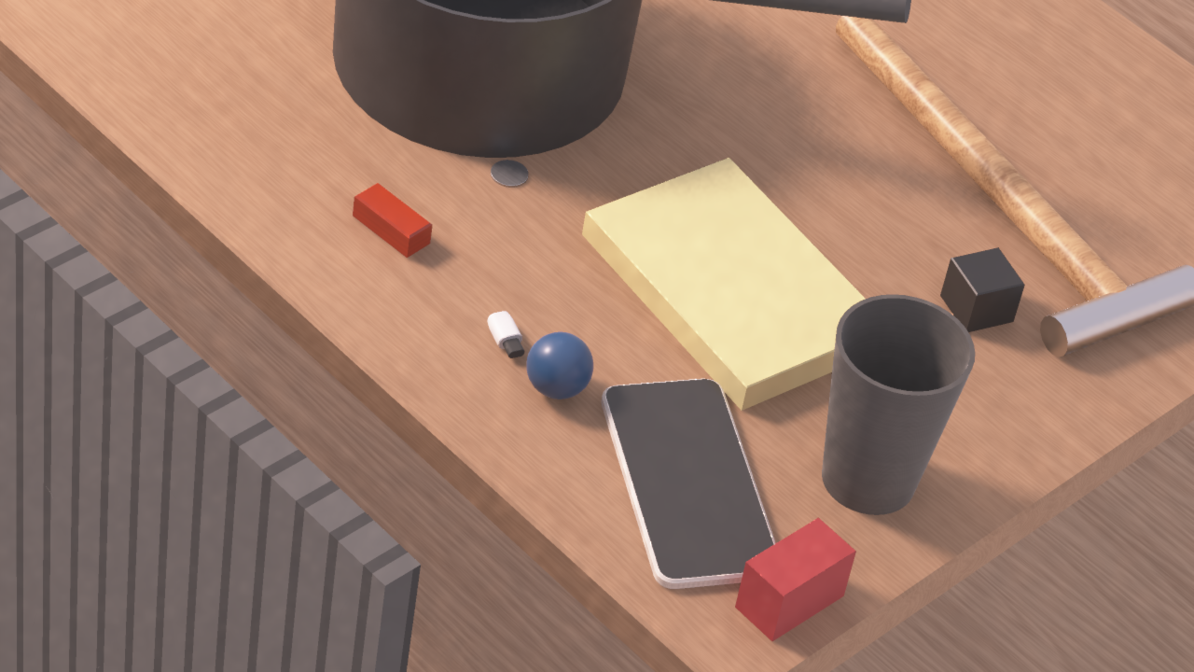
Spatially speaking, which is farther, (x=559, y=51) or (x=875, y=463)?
(x=559, y=51)

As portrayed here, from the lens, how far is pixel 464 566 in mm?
2952

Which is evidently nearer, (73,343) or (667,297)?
(73,343)

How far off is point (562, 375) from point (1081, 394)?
329mm

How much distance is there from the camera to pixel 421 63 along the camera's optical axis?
2004 mm

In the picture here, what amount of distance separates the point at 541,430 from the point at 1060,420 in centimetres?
31.9

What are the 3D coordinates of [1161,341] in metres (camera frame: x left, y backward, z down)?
(-0.353, -2.009, 0.003)

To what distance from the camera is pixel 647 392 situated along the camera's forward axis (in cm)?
191.0

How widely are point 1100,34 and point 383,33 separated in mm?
526

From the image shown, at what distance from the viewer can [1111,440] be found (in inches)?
76.46

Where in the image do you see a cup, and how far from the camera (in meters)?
[884,420], 1.805 meters

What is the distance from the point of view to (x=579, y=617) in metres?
2.927

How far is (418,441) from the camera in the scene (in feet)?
6.215

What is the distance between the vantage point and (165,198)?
199.8 centimetres

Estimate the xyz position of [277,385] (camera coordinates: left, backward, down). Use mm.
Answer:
(307, -3083, 47)

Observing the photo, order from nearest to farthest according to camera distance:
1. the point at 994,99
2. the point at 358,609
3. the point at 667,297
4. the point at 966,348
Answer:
the point at 358,609 < the point at 966,348 < the point at 667,297 < the point at 994,99

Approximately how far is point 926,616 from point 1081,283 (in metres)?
1.010

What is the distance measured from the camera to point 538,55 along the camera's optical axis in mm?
1993
